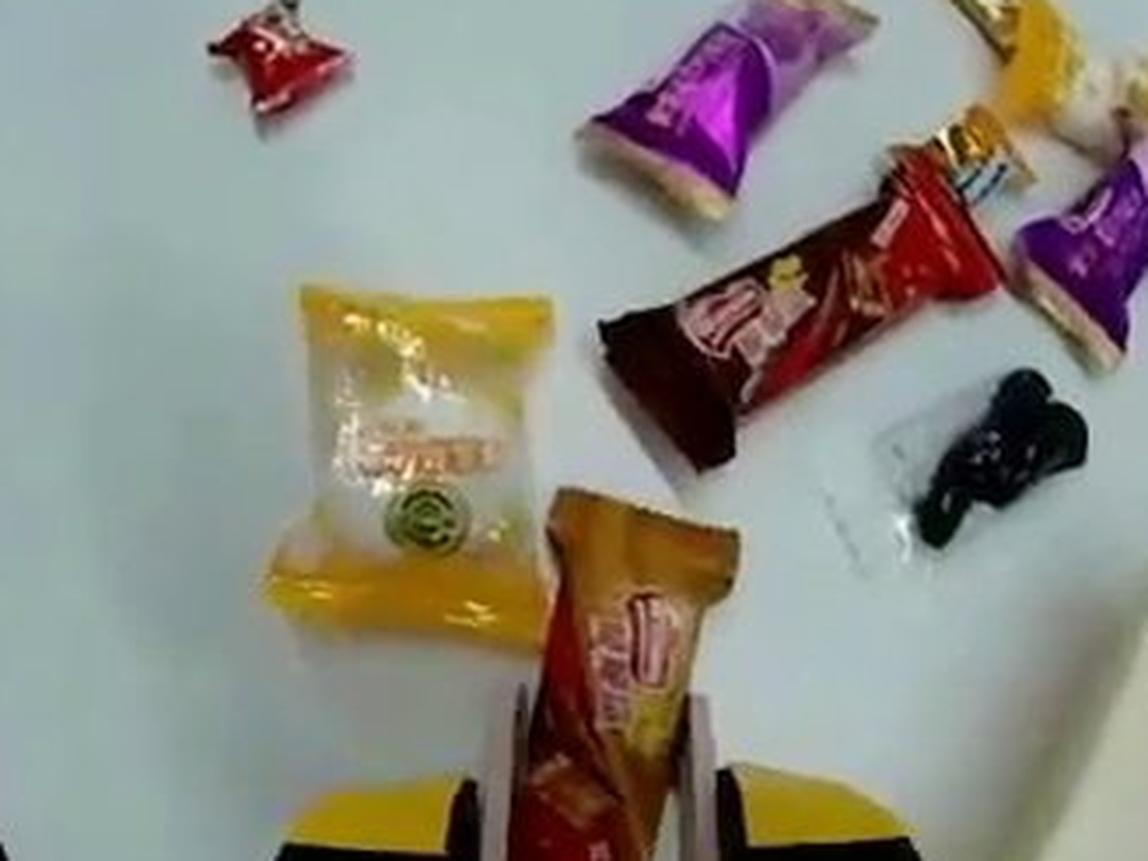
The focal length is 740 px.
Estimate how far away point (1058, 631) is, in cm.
14.0
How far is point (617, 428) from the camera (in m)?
0.15
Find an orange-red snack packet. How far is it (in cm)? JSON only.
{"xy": [614, 701], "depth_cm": 12.6}
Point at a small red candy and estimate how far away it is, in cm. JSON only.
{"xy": [274, 54], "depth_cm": 17.0}
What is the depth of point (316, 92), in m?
0.18
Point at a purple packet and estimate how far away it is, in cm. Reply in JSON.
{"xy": [715, 99], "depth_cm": 15.9}
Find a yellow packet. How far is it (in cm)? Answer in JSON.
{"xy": [404, 456], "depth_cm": 13.0}
